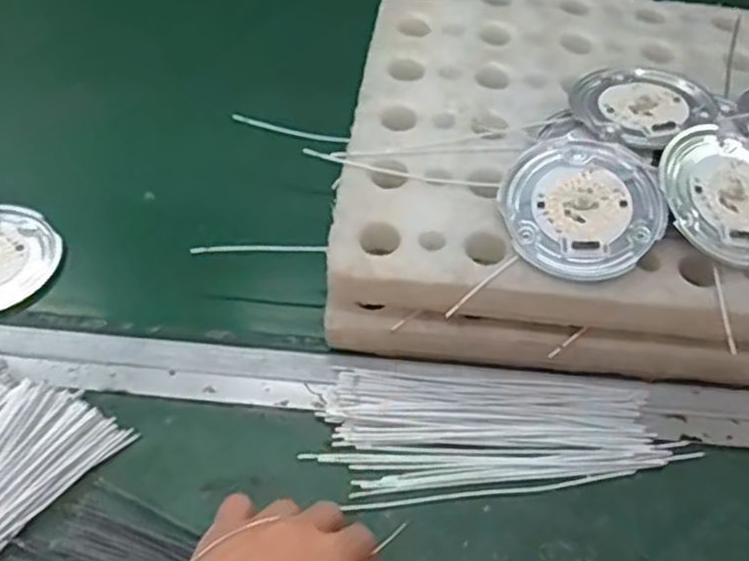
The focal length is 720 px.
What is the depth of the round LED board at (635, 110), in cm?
53.1
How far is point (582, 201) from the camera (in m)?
0.47
